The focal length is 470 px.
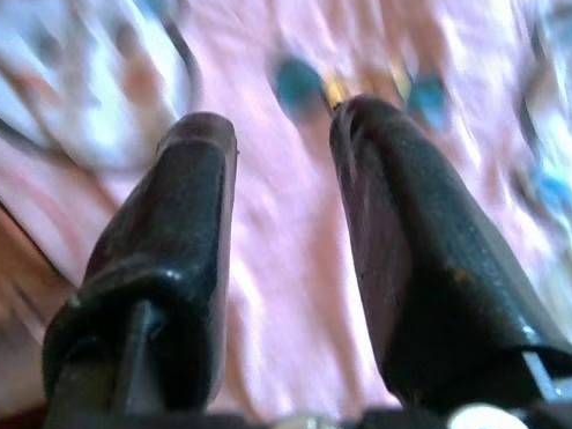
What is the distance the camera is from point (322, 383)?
0.287 m

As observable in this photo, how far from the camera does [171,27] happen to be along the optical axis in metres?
0.327

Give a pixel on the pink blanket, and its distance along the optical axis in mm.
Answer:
(292, 265), 305 mm

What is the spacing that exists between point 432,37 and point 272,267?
0.209m

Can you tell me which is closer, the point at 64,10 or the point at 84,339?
the point at 84,339

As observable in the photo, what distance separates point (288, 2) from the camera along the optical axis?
35.8cm

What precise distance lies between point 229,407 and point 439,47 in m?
0.290

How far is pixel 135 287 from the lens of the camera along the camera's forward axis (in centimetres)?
6.8

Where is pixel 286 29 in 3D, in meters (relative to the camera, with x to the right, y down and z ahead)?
(-0.001, -0.143, 0.346)

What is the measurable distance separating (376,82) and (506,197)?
0.124m

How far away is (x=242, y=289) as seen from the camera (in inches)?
11.78

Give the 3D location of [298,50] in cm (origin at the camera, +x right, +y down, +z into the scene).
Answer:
(0.9, -12.4, 33.9)

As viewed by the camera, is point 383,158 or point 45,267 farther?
point 45,267

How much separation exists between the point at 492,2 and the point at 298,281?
260 mm

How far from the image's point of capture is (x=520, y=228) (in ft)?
1.061

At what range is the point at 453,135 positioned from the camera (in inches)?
13.11

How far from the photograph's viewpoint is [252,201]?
0.313 m
